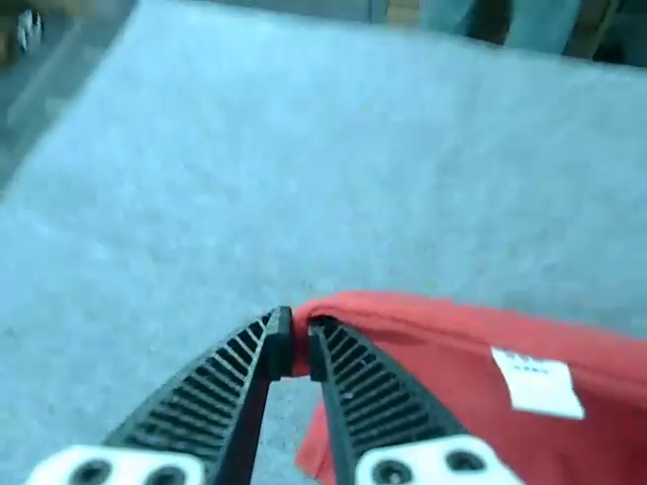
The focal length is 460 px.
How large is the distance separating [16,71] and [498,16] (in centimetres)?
162.4

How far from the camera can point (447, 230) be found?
39.0cm

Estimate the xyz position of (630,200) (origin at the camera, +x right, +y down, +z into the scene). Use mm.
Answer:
(259, -31, 376)

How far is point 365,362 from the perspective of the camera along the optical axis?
10.4 cm

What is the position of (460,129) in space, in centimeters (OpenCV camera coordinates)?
(13.8, -10.1, 43.1)

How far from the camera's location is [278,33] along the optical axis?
524mm

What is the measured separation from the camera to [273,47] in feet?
1.691

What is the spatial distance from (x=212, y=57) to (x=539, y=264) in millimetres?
403

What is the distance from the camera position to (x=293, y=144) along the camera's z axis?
17.86 inches

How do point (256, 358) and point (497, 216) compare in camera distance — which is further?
point (497, 216)

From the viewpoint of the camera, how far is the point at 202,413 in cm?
8.8

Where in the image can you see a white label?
(536, 382)

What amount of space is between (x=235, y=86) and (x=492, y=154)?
276 mm

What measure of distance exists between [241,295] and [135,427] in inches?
12.21

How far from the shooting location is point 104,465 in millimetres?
73

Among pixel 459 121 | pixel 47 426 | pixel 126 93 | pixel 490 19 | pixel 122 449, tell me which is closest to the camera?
pixel 122 449

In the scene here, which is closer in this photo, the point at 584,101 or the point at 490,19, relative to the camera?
the point at 584,101

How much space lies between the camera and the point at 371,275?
38.3 cm
